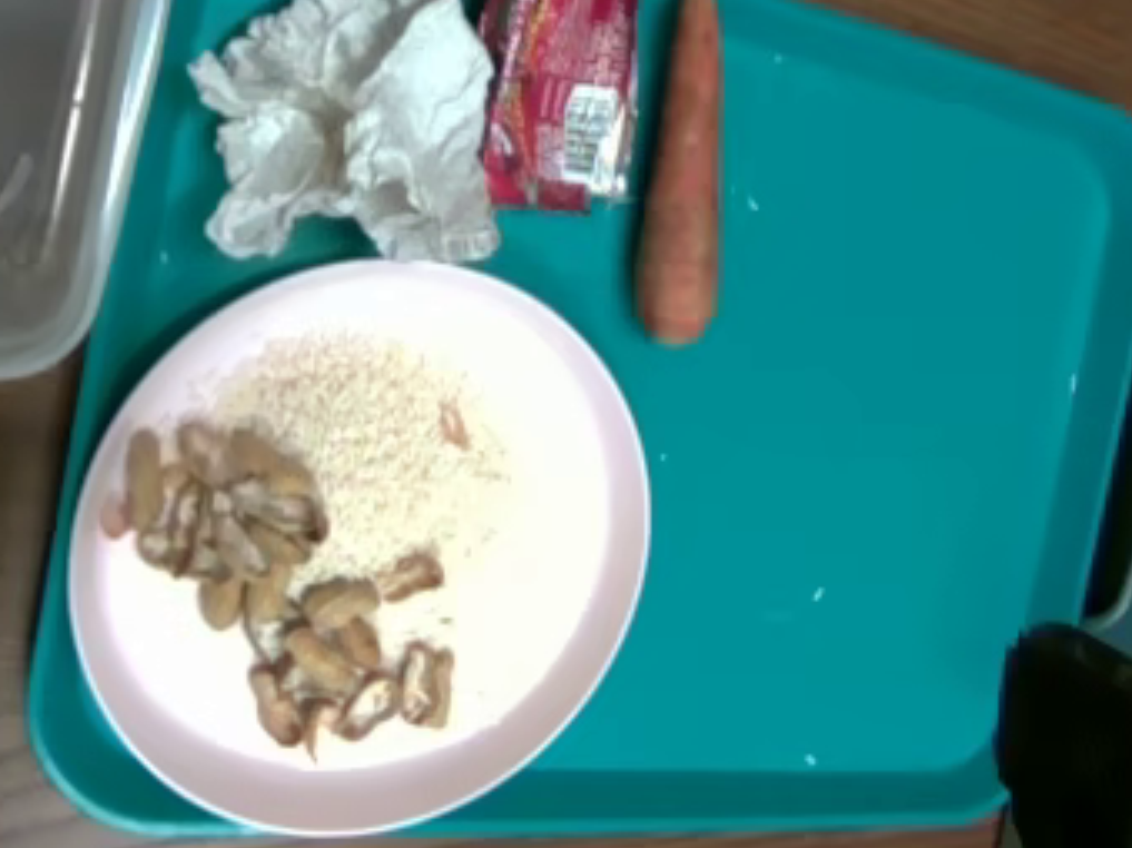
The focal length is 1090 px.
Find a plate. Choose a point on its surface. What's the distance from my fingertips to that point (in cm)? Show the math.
Where the fingertips would meet: pixel (477, 664), depth ≈ 9.5 cm
Plate: pixel (405, 776), depth ≈ 36.3 cm
Ahead = object depth − fingertip depth = 36.3 − 9.5 = 26.8 cm
Right of the fingertips ≈ -2.7 cm
Down from the fingertips ≈ 13.3 cm
Distance = √(ahead² + right² + down²) = √(26.8² + (-2.7)² + 13.3²) = 30.0 cm
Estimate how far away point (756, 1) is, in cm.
37.6
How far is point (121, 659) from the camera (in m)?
0.328
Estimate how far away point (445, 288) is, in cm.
34.2
